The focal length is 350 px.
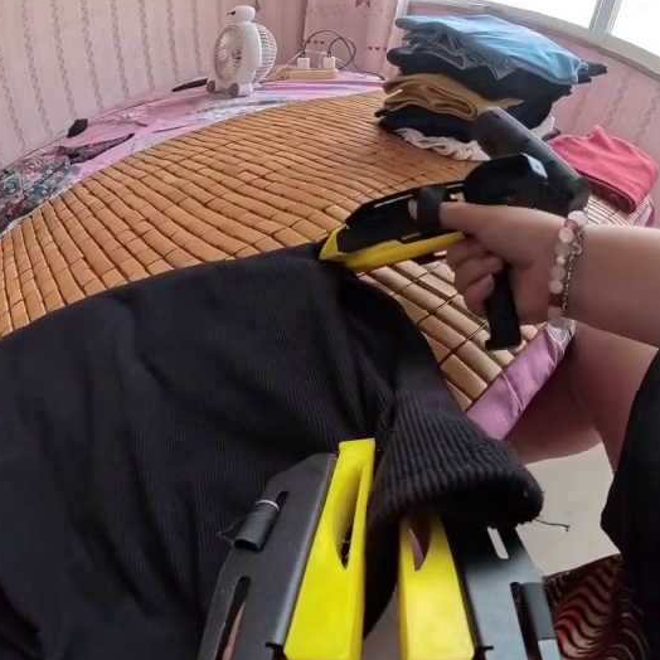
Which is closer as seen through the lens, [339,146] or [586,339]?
[586,339]

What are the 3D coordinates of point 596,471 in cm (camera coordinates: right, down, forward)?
(79.8, 37.9, 80.3)

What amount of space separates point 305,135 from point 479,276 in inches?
24.11

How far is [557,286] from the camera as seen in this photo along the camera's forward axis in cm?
20.1

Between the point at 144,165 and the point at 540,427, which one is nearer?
the point at 540,427

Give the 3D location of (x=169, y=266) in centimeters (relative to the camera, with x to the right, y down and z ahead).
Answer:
(-18.4, -8.0, 40.1)

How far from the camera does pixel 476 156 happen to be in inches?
24.15

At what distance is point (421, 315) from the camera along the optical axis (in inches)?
12.70

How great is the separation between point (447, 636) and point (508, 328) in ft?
0.745

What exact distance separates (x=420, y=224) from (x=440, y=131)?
47.9cm

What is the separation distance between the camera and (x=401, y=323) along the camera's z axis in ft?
0.928

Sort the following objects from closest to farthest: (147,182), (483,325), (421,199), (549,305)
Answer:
(549,305) < (421,199) < (483,325) < (147,182)

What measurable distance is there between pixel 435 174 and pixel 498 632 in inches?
24.32

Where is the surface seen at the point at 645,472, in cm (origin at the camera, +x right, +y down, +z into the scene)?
(24.9, 9.6, 19.1)

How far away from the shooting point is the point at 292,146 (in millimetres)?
661

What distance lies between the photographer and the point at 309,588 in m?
0.061

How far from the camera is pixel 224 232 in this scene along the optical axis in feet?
1.444

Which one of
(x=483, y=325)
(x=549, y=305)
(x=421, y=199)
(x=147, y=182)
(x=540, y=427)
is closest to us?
(x=549, y=305)

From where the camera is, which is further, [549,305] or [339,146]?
[339,146]

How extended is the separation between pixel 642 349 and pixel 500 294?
0.578 feet

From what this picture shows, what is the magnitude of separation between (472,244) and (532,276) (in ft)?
0.161

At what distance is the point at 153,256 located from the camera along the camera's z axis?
0.419 m

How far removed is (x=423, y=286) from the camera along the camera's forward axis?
0.353m
